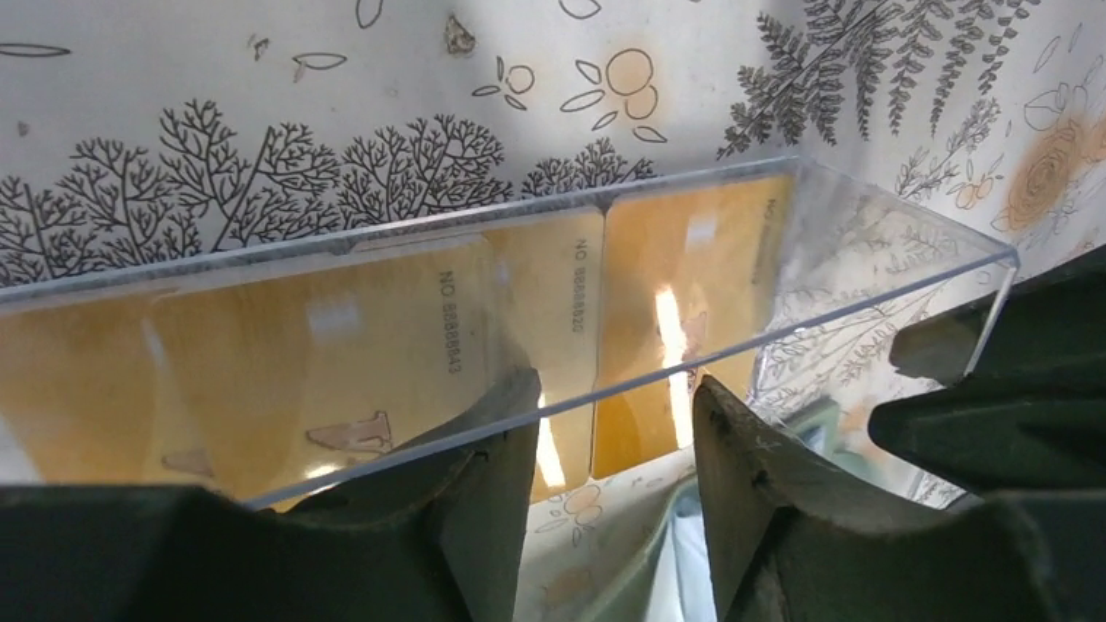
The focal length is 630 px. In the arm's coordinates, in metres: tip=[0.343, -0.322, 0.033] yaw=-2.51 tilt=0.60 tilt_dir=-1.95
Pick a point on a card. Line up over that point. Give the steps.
Card: pixel (328, 357)
Where the gripper would land: (594, 366)
Error right in the picture ≈ -0.057 m
Error up in the picture ≈ 0.021 m
Picture right, in the arm's axes = (cos(yaw), sin(yaw)) = (cos(-2.51), sin(-2.51)) = (-0.807, -0.590)
Picture up, in the arm's axes = (-sin(yaw), cos(yaw)) = (0.590, -0.807)
Move = error right * picture right + error up * picture up = -0.057 * (-0.807, -0.590) + 0.021 * (0.590, -0.807) = (0.058, 0.017) m
Target = tip + move = (0.343, -0.322) + (0.058, 0.017) = (0.401, -0.305) m
Length of the move = sqrt(0.058^2 + 0.017^2) = 0.060 m
Lined up before moving (within 0.02 m)? 0.060 >= 0.02, so no
